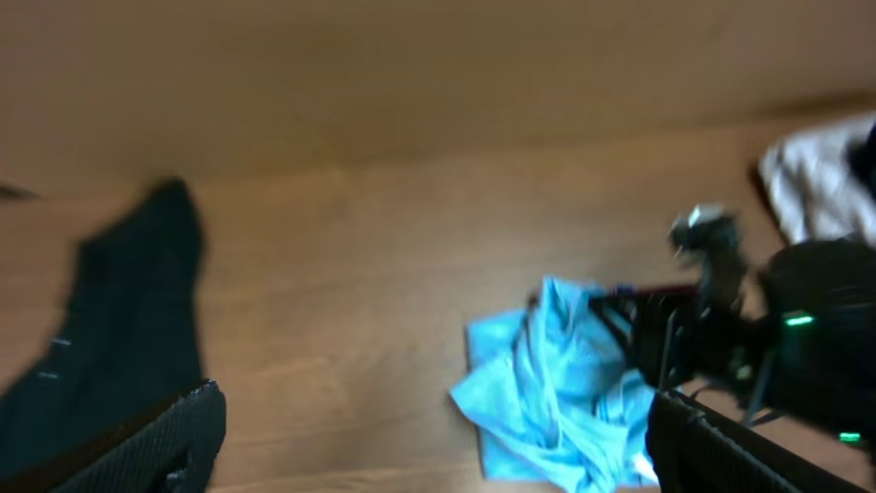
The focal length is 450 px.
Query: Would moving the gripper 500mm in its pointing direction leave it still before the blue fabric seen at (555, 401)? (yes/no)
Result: No.
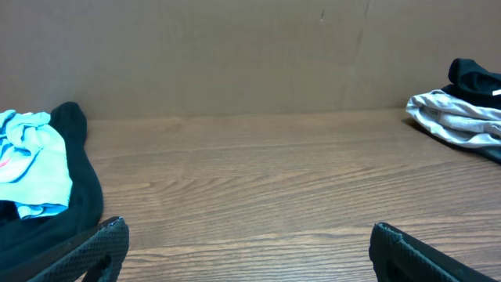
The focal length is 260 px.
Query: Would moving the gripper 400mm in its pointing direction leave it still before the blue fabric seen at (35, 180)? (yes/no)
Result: No.
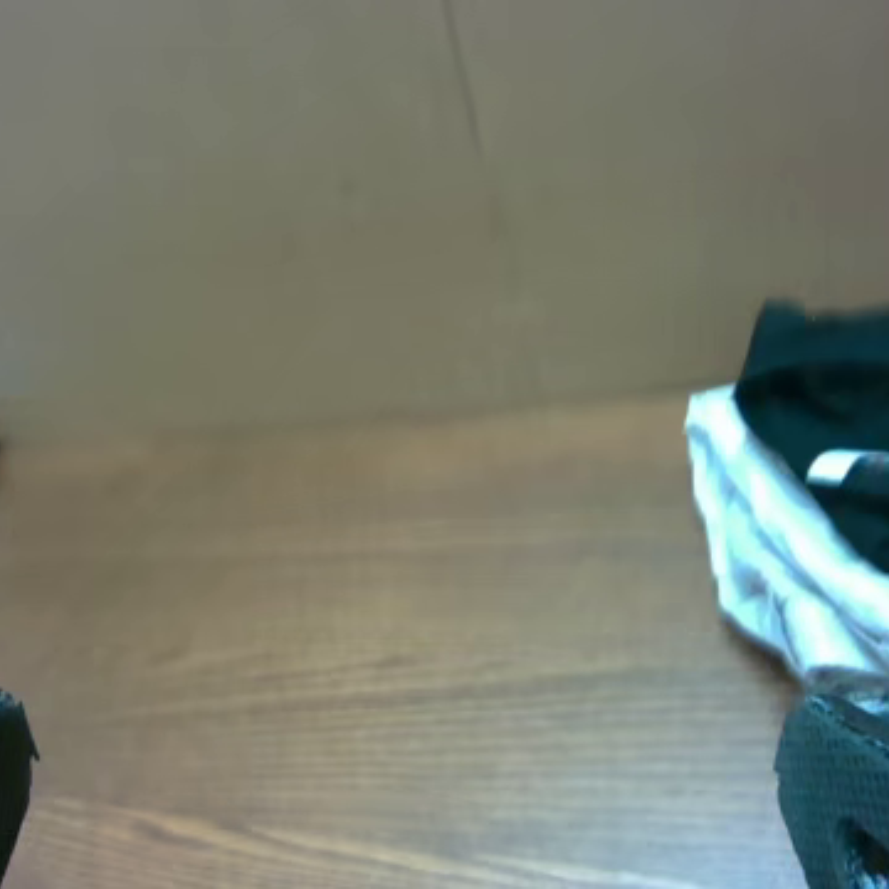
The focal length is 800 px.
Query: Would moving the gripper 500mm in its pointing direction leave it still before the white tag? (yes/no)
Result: No.
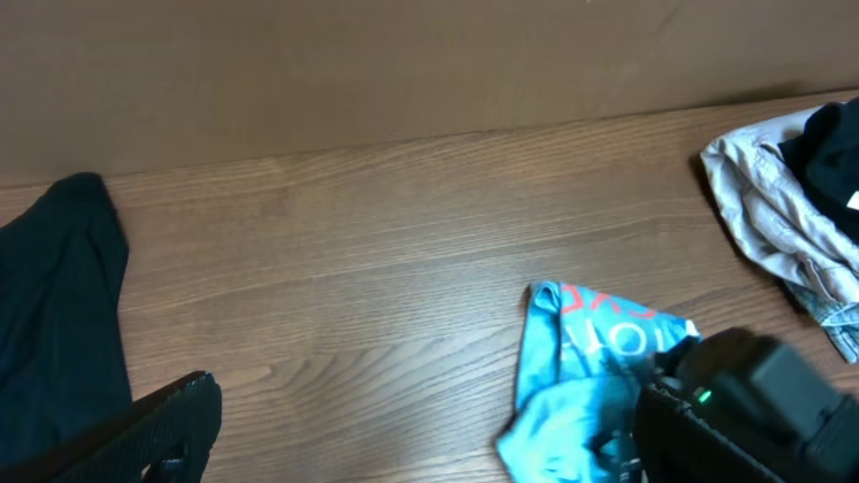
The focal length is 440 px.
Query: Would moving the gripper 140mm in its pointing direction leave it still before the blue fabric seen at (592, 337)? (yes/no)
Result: Yes.
